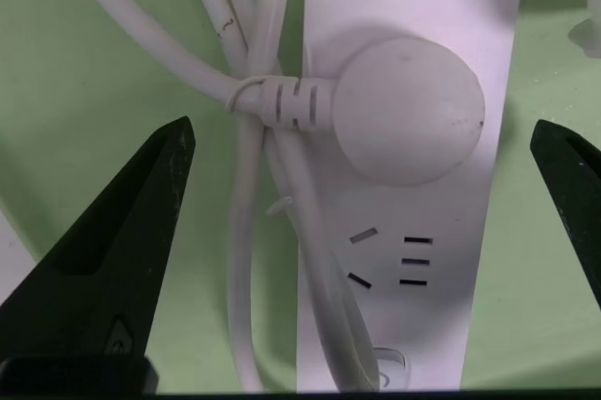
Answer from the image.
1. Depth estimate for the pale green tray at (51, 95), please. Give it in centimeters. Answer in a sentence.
The camera sees the pale green tray at (51, 95) at a depth of 14.6 cm.
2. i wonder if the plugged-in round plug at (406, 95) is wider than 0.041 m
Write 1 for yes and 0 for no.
0
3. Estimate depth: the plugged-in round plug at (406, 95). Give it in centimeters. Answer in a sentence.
The camera is separated from the plugged-in round plug at (406, 95) by 9.2 cm.
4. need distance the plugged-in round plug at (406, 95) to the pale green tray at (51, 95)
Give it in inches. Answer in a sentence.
The pale green tray at (51, 95) lies at a distance from the plugged-in round plug at (406, 95) of about 4.6 in.
